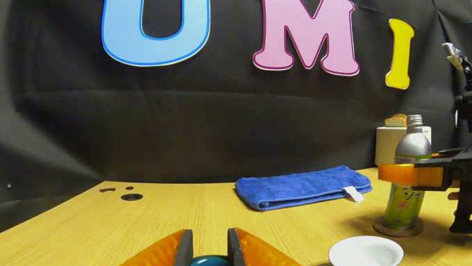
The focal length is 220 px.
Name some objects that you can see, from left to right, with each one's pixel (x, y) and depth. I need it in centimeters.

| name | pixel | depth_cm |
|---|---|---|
| blue towel | [278, 192] | 47.0 |
| white box | [387, 137] | 60.6 |

